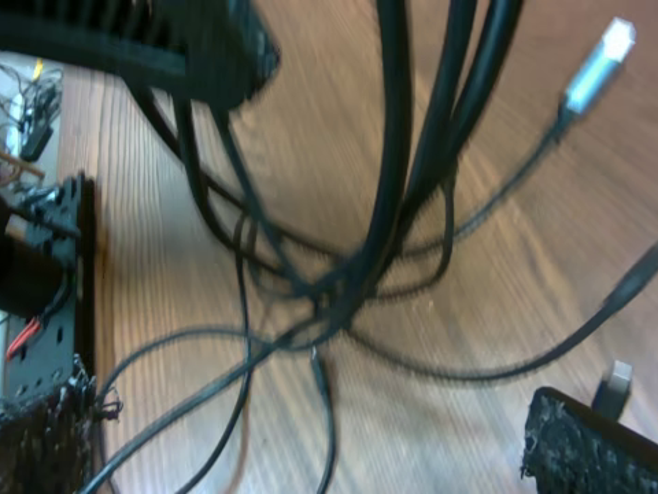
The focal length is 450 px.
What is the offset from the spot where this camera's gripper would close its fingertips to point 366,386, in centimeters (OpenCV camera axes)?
(2.9, 5.8, 20.3)

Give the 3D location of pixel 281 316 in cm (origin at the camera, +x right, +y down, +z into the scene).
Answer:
(-3.7, 5.3, 34.3)

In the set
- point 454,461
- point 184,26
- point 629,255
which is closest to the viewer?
point 184,26

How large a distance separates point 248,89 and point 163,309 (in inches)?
12.85

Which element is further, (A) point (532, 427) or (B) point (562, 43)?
(B) point (562, 43)

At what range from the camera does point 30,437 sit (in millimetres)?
72

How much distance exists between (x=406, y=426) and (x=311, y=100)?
31.2 cm

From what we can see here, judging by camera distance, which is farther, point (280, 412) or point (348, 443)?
point (280, 412)

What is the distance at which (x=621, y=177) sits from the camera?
1.003ft

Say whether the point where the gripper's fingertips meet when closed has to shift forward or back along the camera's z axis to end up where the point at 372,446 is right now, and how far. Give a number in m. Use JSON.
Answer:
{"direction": "forward", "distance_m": 0.184}

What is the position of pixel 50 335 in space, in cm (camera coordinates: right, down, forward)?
(-24.4, 7.7, 37.8)

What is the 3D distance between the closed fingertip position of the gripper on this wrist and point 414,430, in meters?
0.205

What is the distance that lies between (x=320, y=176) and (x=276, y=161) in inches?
2.13

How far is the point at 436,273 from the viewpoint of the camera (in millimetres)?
317

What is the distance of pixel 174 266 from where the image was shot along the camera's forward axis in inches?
15.89

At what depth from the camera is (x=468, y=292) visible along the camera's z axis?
0.997 feet

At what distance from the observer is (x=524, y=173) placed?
32.4 centimetres

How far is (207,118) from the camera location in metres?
0.488

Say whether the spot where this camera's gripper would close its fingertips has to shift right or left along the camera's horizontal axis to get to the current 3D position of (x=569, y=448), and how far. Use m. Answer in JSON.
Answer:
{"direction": "right", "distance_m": 0.047}

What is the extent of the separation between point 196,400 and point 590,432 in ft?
1.010

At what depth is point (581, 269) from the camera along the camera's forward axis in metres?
0.287

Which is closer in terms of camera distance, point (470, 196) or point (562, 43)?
point (470, 196)

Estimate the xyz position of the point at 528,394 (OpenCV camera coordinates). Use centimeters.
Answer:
(11.7, 8.7, 26.5)

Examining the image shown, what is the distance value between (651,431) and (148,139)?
51.6cm

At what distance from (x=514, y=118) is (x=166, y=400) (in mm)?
352

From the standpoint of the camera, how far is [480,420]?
10.51 inches

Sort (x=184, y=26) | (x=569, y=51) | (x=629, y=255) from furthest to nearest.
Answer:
1. (x=569, y=51)
2. (x=629, y=255)
3. (x=184, y=26)
